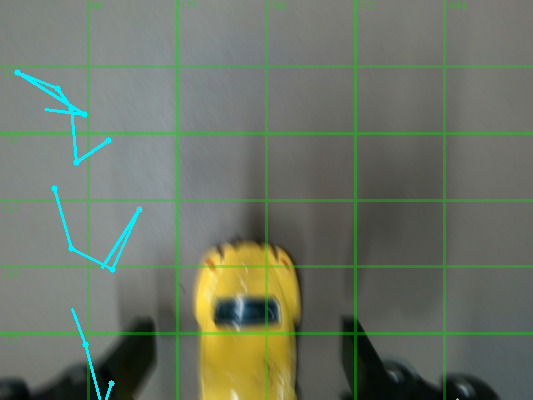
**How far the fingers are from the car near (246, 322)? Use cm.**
4.6 cm

